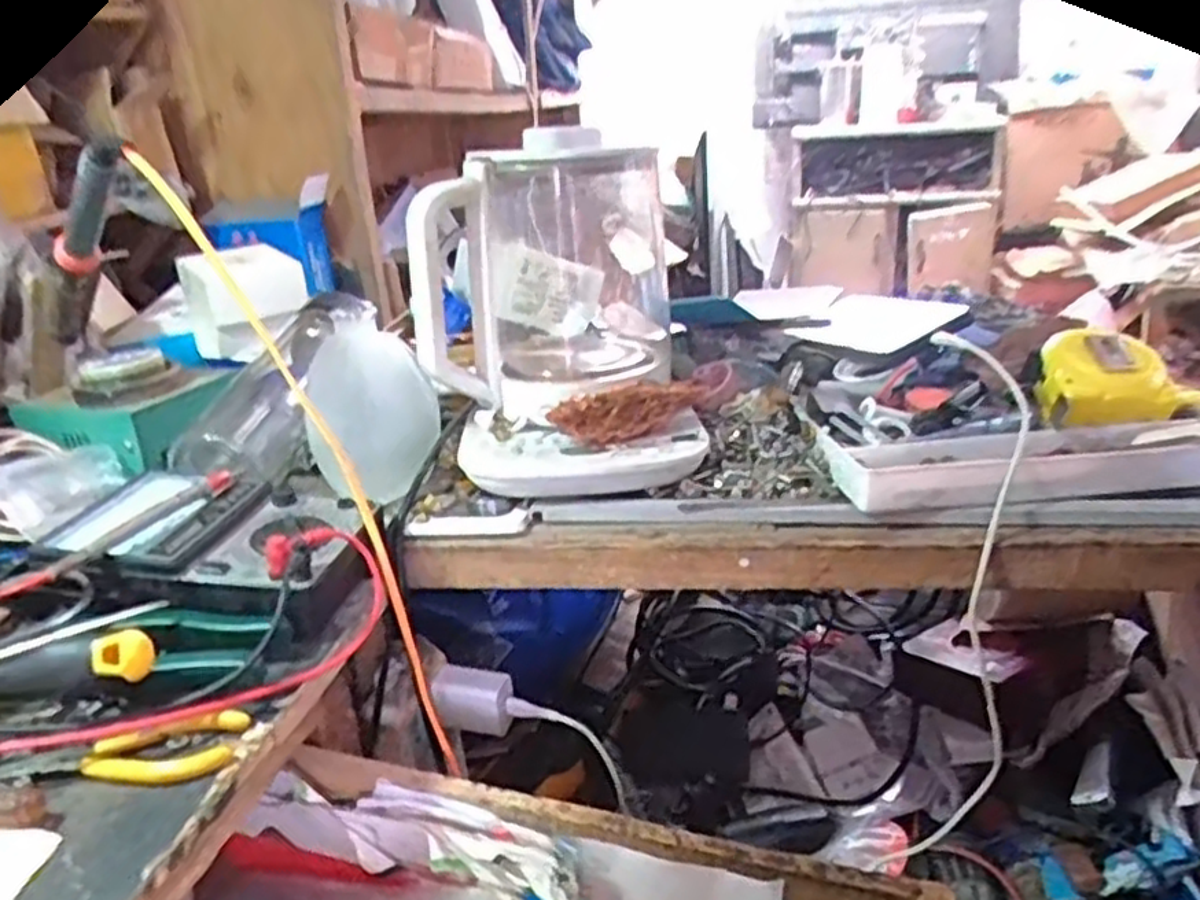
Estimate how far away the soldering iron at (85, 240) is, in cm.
58.4
